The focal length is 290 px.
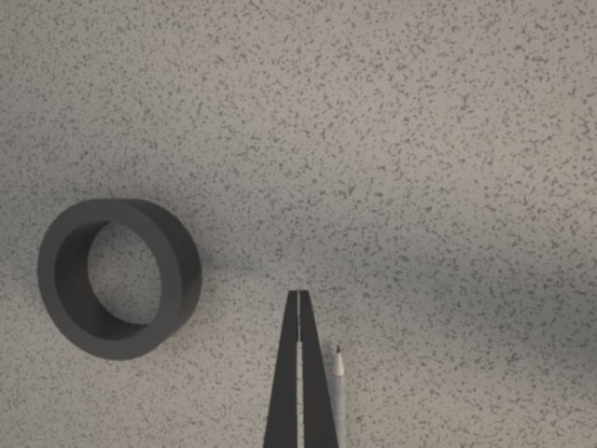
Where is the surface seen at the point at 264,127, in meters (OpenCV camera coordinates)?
(-0.021, -0.059, 0.178)

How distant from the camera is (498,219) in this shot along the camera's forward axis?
0.16 meters

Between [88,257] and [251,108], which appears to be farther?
[88,257]

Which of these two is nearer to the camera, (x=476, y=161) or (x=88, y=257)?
(x=476, y=161)

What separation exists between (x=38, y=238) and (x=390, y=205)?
25.0 centimetres

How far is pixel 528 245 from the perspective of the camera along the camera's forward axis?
15.8cm

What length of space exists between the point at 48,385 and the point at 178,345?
0.12 metres

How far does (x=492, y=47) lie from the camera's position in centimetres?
15.2

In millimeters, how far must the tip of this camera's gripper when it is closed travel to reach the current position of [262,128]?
102

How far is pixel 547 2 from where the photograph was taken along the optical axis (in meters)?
0.15

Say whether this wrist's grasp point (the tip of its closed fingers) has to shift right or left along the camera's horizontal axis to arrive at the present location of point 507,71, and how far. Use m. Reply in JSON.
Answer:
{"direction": "right", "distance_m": 0.109}

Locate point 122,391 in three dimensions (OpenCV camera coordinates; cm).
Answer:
(-13.0, 12.4, 21.5)

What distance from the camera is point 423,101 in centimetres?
16.1

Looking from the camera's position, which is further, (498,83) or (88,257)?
(88,257)

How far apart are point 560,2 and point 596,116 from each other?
0.195 ft

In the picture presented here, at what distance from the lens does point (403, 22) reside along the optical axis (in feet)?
0.52

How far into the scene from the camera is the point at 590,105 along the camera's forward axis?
0.483 ft

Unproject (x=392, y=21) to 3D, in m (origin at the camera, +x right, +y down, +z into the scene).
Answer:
(0.051, -0.111, 0.160)

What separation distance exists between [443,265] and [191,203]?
159 millimetres

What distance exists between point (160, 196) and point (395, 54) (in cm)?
16.7

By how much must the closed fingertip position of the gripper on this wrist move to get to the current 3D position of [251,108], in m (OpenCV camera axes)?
(-0.029, -0.111, 0.011)

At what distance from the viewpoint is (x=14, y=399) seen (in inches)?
9.24

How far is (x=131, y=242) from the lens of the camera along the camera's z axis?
202 millimetres

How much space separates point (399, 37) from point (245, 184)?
12.0 cm
